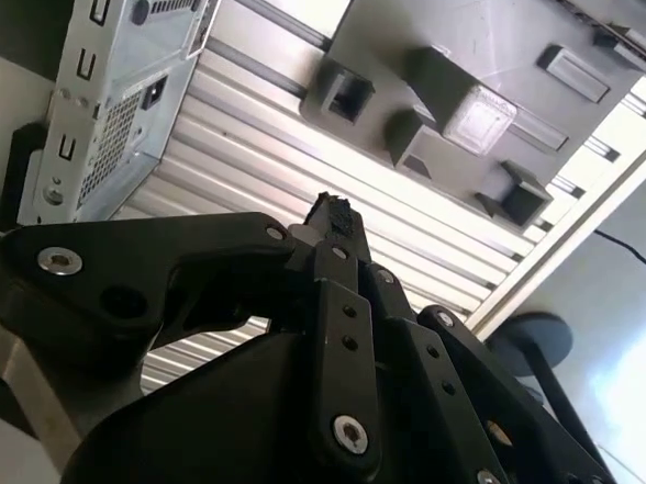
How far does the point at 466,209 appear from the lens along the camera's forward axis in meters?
0.392

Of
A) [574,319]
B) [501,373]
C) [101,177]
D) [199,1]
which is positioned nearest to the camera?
[501,373]

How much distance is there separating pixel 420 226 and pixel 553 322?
53.42 inches

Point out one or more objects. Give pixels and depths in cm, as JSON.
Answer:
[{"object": "grey fixture plate", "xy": [444, 42], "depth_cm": 31.0}]

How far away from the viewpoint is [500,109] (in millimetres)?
201

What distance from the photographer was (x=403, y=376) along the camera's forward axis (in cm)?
8.6

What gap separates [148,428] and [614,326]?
1.882 meters

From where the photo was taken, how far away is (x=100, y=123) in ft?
0.597

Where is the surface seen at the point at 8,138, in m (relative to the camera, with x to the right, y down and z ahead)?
(-0.144, -0.047, 0.196)

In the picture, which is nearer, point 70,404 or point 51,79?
point 70,404

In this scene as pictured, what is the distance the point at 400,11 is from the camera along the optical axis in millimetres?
300

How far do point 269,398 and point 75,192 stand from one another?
0.168m

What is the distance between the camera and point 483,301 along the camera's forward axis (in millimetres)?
452

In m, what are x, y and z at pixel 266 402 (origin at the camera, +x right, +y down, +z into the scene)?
(-0.009, 0.026, 0.070)

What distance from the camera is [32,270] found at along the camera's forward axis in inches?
2.57

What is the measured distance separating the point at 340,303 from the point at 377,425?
1.19 inches

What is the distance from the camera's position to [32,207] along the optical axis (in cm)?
20.0

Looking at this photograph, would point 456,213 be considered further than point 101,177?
Yes
